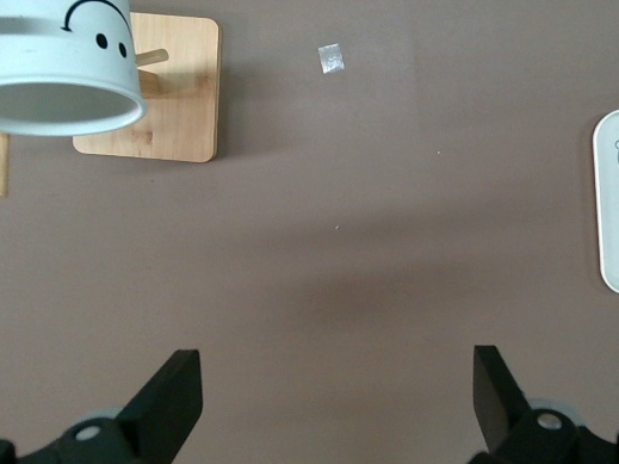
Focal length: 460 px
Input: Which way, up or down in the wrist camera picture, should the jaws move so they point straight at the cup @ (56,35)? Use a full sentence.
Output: Going by the hand-eye camera, the hand must shift toward the cup @ (56,35) up.
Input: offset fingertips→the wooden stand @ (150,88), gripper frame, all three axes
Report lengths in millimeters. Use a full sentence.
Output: Your fingertips get to the wooden stand @ (150,88) if you move the hand 228 mm to the left, 134 mm up and 347 mm forward.
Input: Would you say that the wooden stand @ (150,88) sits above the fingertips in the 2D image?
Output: Yes.
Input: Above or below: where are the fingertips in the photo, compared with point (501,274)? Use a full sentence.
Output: The fingertips appear below point (501,274) in the photo.
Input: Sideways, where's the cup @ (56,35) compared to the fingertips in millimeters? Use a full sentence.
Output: I need to move sideways to line up with the cup @ (56,35), and the move is 156 mm to the left.
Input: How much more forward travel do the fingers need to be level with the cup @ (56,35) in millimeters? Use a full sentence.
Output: Only counting the approach direction, the cup @ (56,35) is forward of the fingertip plane by 91 mm.
